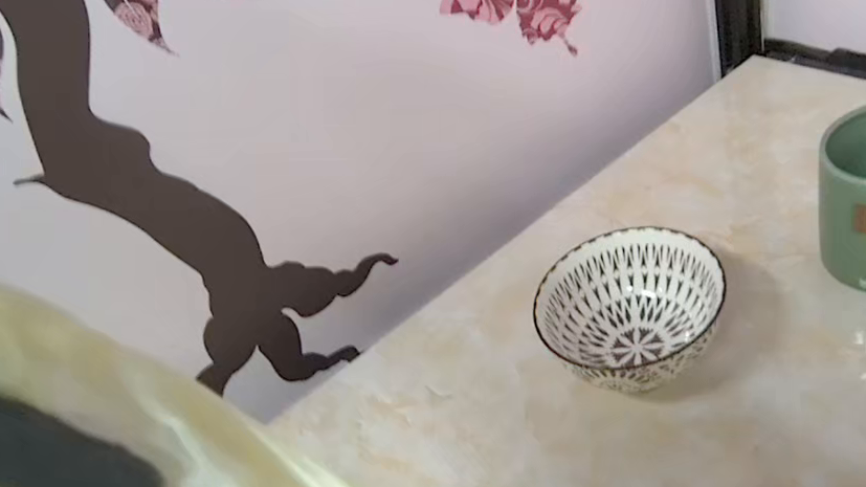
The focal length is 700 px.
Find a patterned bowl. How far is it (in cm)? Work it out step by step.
Location: (626, 305)
Endpoints: (546, 275), (710, 334)
Apparent span = sqrt((710 - 546)^2 + (334 - 275)^2) = 174 px
Physical span ≈ 10.8 cm
Depth = focal length * physical span / apparent span = 700 * 10.8 / 174 = 43.4 cm
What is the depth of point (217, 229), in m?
0.528
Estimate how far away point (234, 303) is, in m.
0.559
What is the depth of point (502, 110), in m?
0.605
